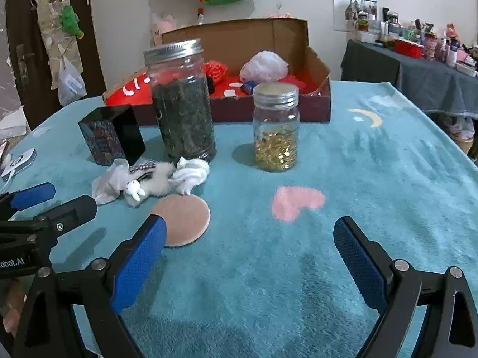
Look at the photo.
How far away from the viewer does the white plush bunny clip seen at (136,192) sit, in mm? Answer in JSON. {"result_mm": 181}
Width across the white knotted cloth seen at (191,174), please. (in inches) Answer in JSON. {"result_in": 1.0}
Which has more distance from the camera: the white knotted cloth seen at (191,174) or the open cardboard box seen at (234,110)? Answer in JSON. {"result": "open cardboard box"}
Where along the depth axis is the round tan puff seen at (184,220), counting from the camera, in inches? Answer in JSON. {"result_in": 6.3}
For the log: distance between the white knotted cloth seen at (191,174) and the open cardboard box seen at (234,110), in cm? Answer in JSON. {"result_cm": 14.2}
